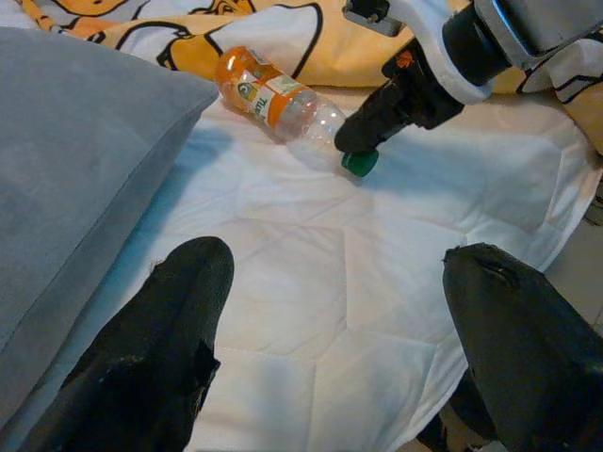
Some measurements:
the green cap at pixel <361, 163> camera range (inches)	12.6
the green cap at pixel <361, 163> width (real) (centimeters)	2.8
